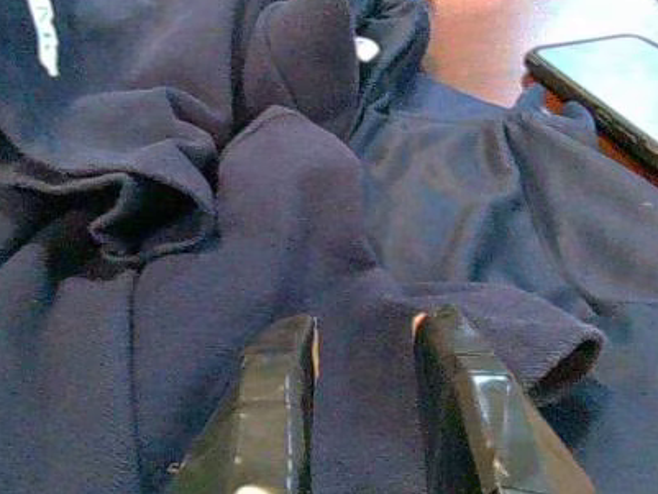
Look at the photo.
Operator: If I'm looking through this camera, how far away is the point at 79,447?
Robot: 6.1 inches
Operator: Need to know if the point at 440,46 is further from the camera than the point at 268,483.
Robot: yes
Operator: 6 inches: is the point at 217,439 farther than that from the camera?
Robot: no
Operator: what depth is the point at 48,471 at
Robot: 6.0 inches
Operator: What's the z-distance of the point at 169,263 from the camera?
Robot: 7.8 inches
